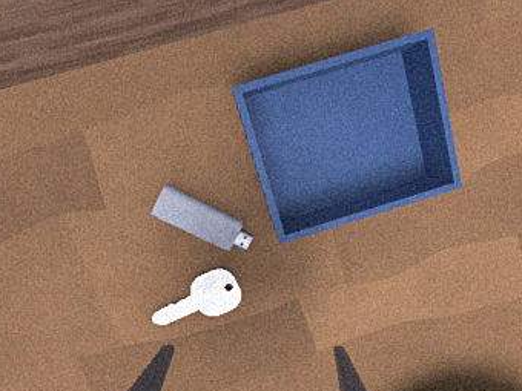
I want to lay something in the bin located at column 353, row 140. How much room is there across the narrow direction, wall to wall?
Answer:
About 56 mm.
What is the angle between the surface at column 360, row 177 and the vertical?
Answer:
About 90°.
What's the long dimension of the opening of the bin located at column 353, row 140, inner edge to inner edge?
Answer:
About 71 mm.
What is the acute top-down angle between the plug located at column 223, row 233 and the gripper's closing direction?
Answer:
About 28°.
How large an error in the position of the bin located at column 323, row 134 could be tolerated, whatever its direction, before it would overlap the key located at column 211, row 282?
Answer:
About 28 mm.
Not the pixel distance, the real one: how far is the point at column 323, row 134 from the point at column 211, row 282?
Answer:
About 84 mm.
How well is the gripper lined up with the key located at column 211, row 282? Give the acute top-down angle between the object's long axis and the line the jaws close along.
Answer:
About 24°.
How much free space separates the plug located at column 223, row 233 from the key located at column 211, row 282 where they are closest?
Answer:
About 9 mm.
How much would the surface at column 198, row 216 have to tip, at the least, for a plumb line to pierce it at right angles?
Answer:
About 1°.
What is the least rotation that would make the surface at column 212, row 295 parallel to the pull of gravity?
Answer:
About 90°.
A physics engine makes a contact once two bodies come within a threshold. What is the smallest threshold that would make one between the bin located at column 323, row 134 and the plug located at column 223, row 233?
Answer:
About 10 mm.
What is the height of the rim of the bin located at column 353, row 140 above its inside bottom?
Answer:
About 24 mm.
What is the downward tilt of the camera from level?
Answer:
About 81°.
